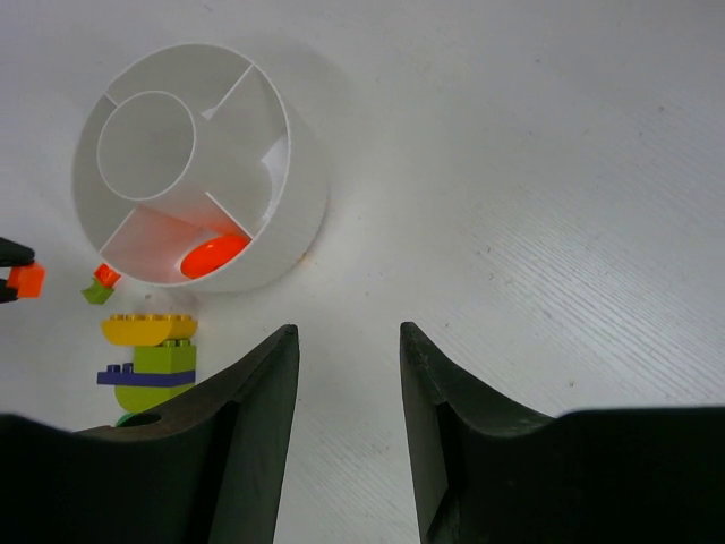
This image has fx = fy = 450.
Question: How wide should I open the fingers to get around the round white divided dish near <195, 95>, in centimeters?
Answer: 14.2 centimetres

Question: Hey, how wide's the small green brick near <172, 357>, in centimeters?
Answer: 2.2 centimetres

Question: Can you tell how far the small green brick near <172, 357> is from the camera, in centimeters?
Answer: 32.4 centimetres

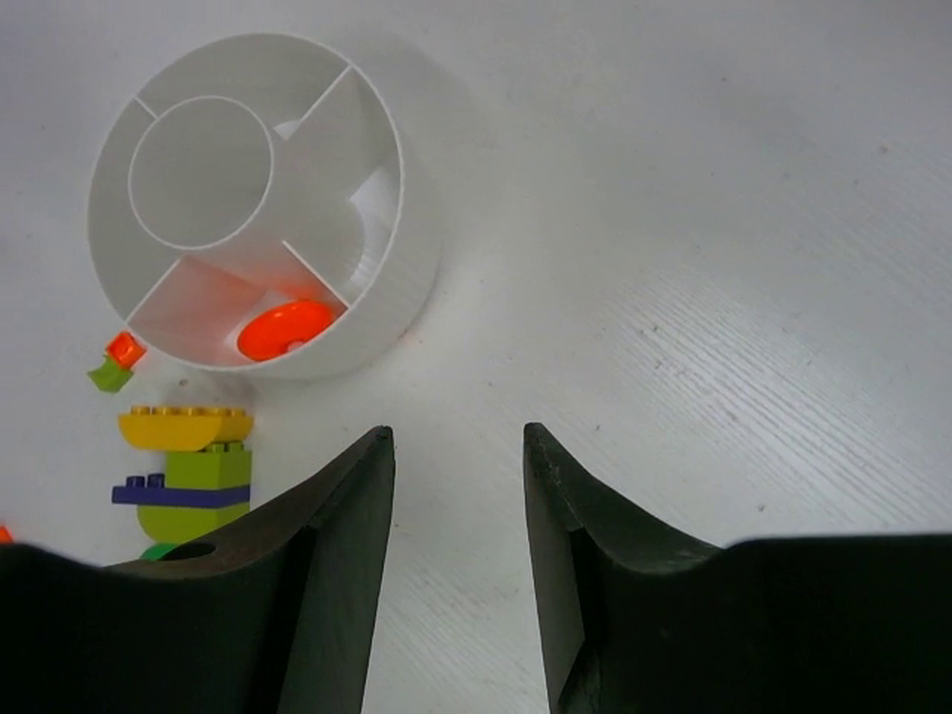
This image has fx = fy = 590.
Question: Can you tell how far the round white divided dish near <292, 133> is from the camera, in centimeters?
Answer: 24.0 centimetres

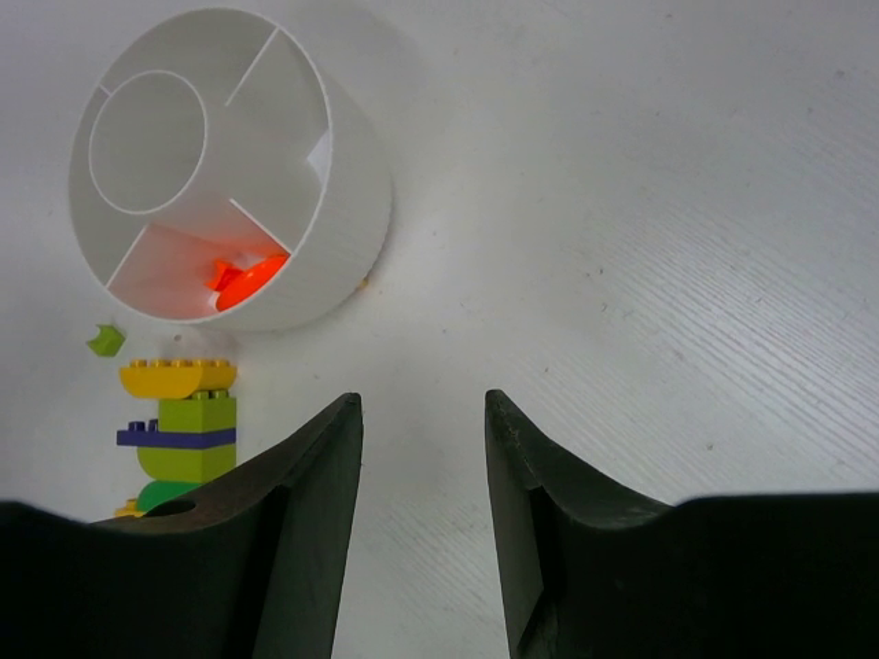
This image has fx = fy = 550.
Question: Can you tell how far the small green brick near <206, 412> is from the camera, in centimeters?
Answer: 31.8 centimetres

